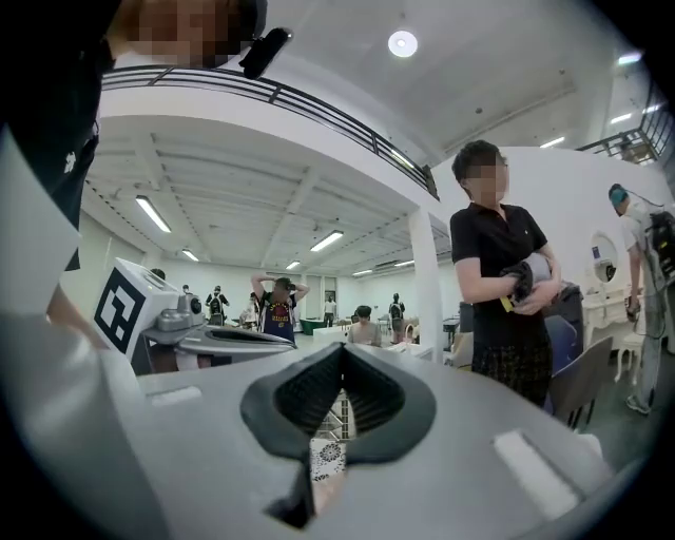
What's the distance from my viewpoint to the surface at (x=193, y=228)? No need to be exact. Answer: About 9 feet
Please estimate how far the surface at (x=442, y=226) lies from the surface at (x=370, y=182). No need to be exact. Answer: About 6 feet
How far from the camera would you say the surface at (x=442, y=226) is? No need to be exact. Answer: About 9 feet
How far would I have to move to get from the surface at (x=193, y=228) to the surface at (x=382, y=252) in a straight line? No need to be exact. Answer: About 17 feet
